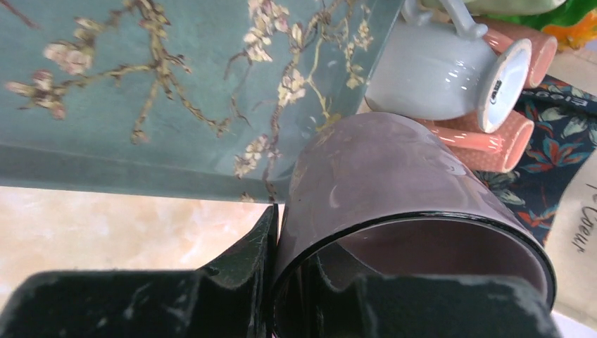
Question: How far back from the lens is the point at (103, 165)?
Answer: About 14.5 centimetres.

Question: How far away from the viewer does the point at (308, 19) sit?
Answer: I'd say 19.0 centimetres.

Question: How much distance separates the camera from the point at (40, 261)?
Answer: 15.1 centimetres.

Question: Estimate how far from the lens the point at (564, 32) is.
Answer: Roughly 34.4 centimetres.

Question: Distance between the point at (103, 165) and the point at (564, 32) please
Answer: I'd say 47.0 centimetres.

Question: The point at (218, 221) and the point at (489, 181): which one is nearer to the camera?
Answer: the point at (218, 221)

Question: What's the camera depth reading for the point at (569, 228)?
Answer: 31.0 centimetres from the camera.

